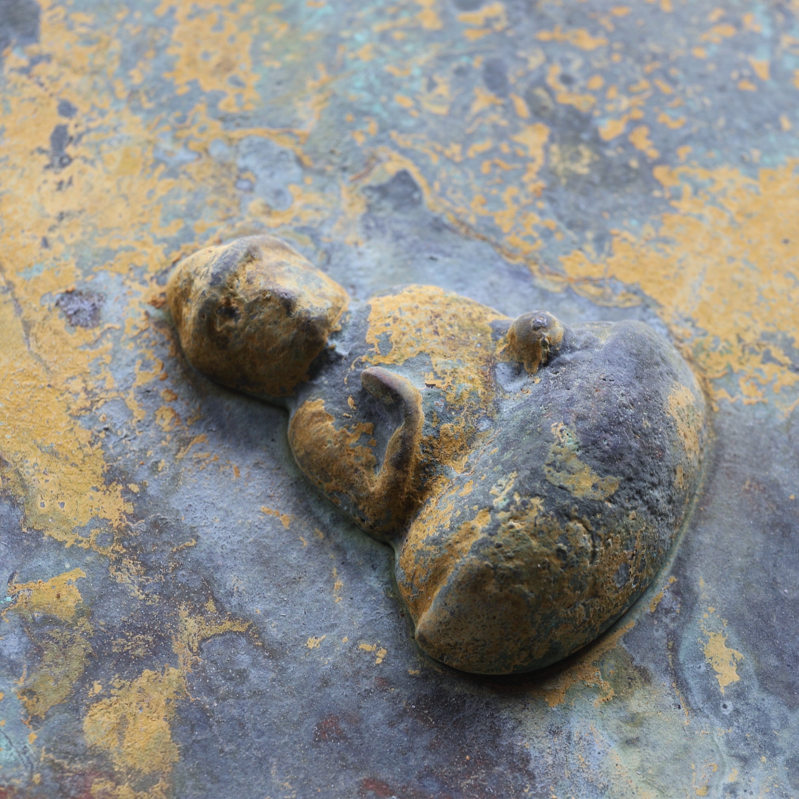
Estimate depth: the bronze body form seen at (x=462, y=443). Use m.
0.128m or so.

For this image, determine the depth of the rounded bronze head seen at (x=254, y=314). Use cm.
Depth: 13.7cm.

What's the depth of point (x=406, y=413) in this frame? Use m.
It's 0.128m away.

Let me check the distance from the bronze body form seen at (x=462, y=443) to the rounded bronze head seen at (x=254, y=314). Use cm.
3.2cm or so.

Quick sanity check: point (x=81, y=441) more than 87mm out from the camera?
Yes

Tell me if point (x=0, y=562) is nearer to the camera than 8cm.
No

